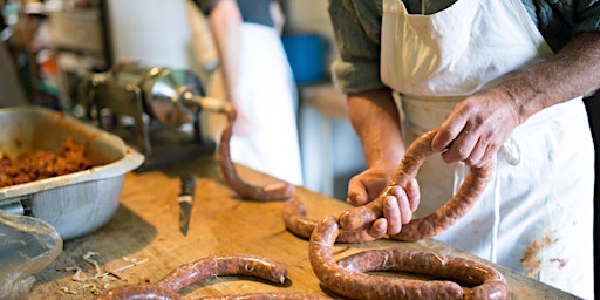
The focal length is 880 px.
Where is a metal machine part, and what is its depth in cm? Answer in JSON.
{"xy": [152, 110], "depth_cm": 220.6}
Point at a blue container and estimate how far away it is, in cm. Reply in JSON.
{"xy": [305, 56], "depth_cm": 375.3}
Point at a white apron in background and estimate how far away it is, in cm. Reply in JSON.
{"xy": [261, 107], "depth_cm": 289.0}
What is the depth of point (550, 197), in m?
1.83
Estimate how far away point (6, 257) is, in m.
1.58
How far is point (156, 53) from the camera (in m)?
3.71
